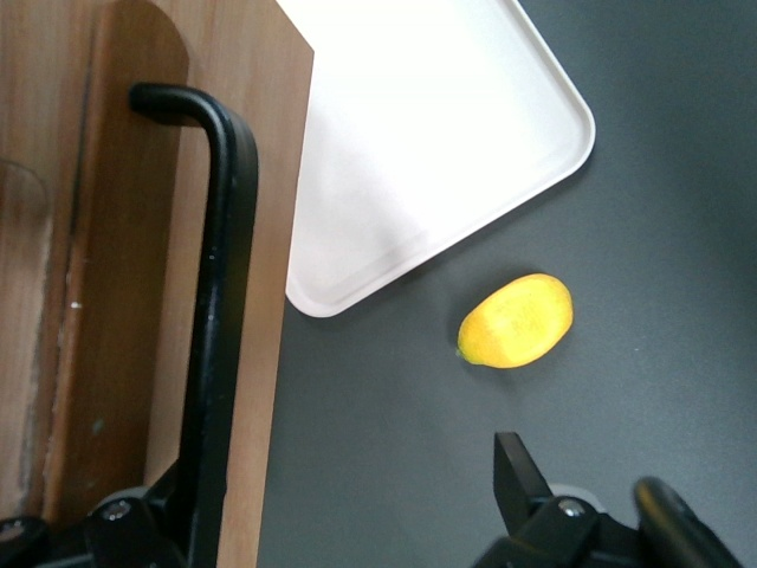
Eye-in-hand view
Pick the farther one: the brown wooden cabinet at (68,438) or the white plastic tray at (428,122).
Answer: the white plastic tray
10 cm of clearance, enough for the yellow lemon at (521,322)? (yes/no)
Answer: yes
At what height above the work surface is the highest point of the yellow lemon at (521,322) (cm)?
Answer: 4.2 cm
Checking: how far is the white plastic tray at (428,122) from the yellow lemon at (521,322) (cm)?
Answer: 17.1 cm
